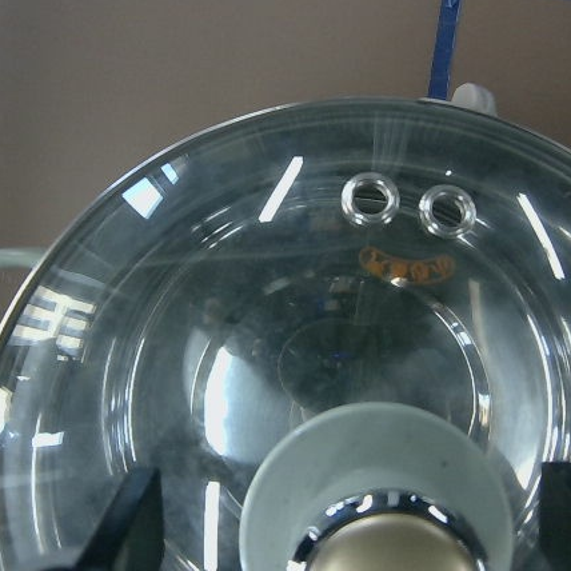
Q: lateral offset of the beige knob from the end effector's fingertips. Roughly is fine.
Right 7 mm

How far off is the beige knob from whoever took this picture? Roughly is fine.
139 mm

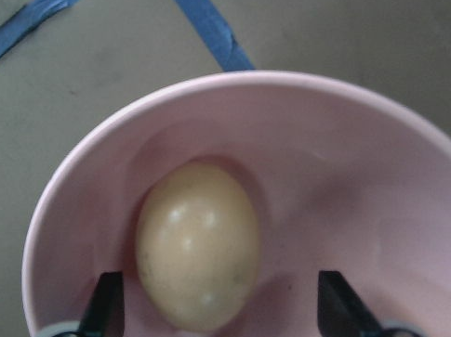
Q: lateral offset of the egg from the end effector's fingertips. Roughly is fine.
Left 8 mm

How far off is the egg from whoever took this picture? Roughly is fine.
139 mm

